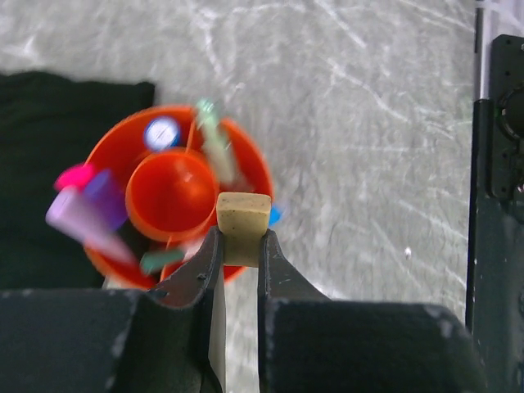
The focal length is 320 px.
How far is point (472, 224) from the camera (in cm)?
36.7
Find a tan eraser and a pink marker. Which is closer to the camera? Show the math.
Tan eraser: pixel (242, 212), depth ≈ 12.5 cm
Pink marker: pixel (71, 214), depth ≈ 20.5 cm
Depths: 12.5 < 20.5
Closer to the camera: tan eraser
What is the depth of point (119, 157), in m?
0.271
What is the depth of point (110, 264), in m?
0.237
